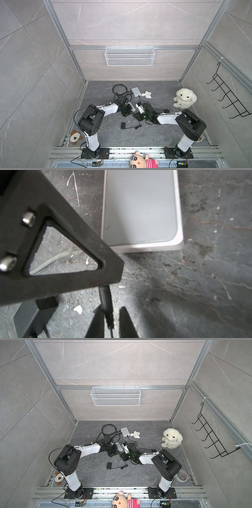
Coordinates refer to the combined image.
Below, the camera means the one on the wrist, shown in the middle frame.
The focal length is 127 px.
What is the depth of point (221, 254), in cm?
9.1
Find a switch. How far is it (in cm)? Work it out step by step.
Pixel: (141, 192)
Opposite edges: (103, 192), (178, 187)
Size in pixels = √((178 − 103)² + (192 − 187)²) = 75 px
Physical size ≈ 7.0 cm
Depth = focal length × physical size ÷ size in pixels = 127 × 7.0 ÷ 75 = 11.9 cm
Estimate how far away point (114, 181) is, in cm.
12.9
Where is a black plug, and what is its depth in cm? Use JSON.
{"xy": [105, 300], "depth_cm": 8.8}
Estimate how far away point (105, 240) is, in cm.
12.0
